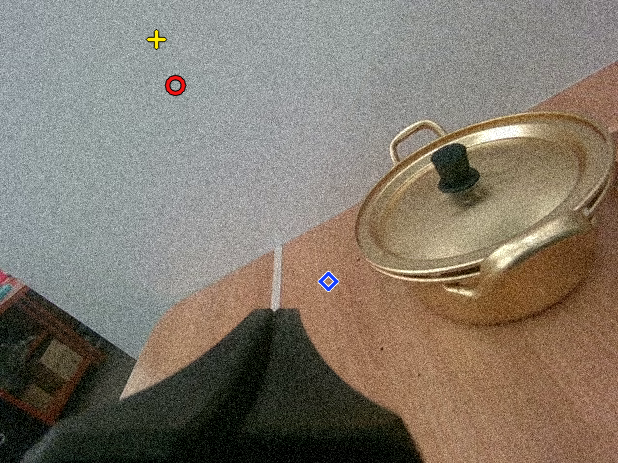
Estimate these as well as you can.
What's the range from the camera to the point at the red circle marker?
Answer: 40.0 cm
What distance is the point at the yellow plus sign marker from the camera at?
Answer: 37.5 cm
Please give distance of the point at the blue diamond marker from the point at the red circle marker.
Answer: 26.6 cm
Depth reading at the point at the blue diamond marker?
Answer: 39.2 cm
